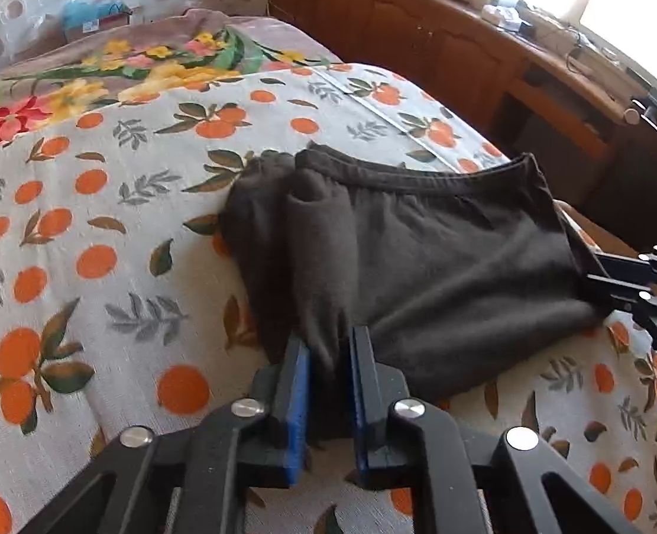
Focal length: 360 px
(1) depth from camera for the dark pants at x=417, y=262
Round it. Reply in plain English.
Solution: Roughly 0.16 m from the viewpoint.
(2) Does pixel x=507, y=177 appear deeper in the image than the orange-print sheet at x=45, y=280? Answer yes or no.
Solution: yes
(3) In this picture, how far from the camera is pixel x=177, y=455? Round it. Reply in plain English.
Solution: Around 0.06 m.
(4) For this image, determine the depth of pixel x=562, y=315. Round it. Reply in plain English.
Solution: Looks like 0.17 m.
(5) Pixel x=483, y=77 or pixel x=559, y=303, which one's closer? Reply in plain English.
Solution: Closer: pixel x=559, y=303
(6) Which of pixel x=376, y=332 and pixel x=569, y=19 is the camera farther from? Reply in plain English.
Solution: It's pixel x=569, y=19.
